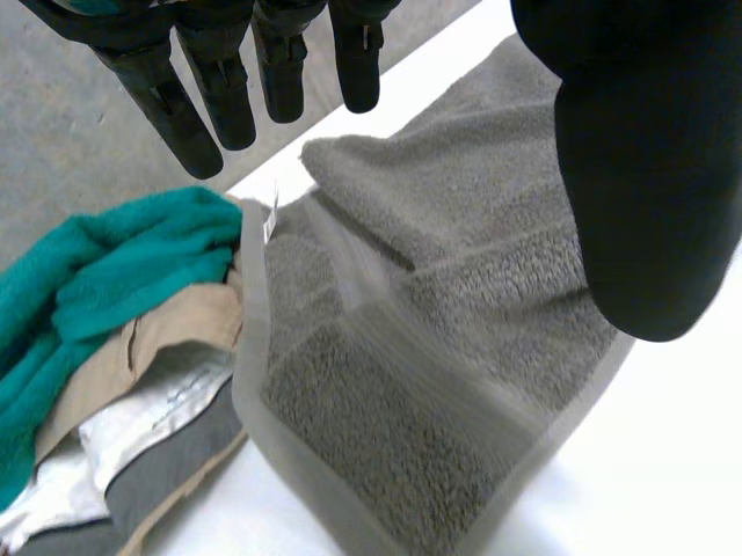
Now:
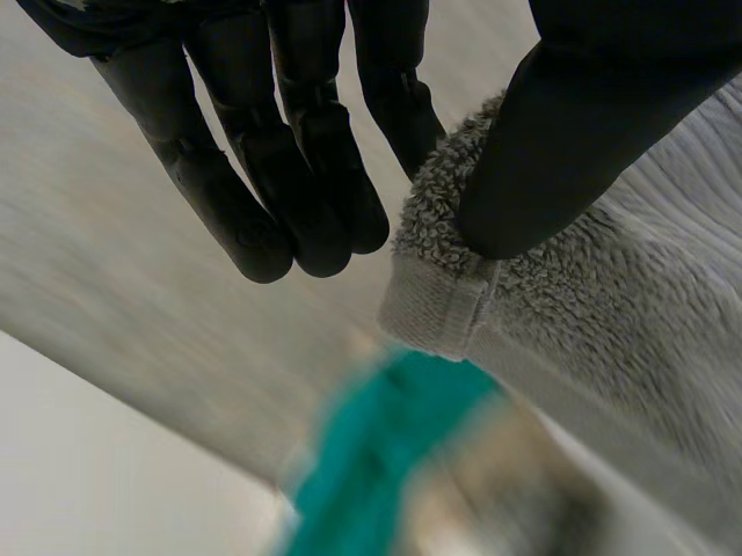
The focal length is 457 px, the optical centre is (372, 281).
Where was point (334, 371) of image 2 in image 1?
hidden
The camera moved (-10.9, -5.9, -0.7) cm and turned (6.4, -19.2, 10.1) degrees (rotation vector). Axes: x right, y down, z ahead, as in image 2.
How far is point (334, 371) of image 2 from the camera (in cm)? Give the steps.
In image 1: hidden, so can't triangulate
Estimated depth: about 66.6 cm
